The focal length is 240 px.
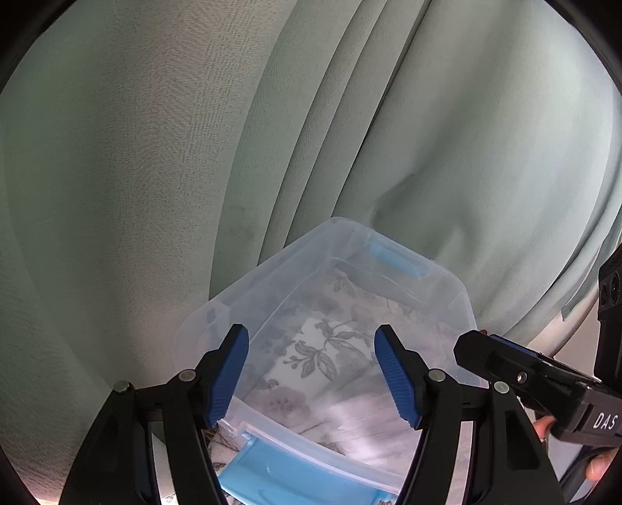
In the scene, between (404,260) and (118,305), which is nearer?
(118,305)

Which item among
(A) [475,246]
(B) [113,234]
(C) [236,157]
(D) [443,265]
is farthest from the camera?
(D) [443,265]

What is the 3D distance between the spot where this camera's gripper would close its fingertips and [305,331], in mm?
237

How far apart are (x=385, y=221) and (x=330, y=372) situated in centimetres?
28.8

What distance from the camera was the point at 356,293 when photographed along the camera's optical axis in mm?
479

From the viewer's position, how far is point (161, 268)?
0.102m

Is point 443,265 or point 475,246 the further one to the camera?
point 443,265

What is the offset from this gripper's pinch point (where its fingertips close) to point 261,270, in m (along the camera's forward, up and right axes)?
(0.045, 0.032, -0.036)

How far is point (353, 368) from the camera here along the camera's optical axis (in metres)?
0.324

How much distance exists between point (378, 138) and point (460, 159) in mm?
145

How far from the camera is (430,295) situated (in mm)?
320

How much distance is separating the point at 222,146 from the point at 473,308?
53.9 centimetres

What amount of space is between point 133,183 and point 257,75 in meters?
0.066

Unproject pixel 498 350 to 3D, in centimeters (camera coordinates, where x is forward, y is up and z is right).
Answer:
(8.2, -3.9, 8.9)

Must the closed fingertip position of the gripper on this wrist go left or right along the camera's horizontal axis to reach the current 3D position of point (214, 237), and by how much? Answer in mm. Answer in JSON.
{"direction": "left", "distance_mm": 51}

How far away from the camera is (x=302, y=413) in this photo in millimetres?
244

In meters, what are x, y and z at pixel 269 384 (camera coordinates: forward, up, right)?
(0.265, -0.144, -0.049)

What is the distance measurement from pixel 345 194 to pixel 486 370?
0.367 m

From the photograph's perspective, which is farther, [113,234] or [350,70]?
[350,70]

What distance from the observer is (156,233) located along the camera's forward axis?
90 millimetres

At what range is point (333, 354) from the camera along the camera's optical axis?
338 millimetres

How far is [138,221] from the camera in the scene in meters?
0.082

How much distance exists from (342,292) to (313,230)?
0.740ft

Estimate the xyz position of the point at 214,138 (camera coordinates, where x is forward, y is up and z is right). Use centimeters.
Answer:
(8.0, 5.2, -3.8)

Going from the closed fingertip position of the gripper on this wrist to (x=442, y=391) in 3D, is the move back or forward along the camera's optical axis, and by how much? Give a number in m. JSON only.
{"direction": "back", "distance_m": 0.066}

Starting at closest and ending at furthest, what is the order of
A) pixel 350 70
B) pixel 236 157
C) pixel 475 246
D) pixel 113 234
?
pixel 113 234
pixel 236 157
pixel 350 70
pixel 475 246

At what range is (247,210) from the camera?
231 millimetres
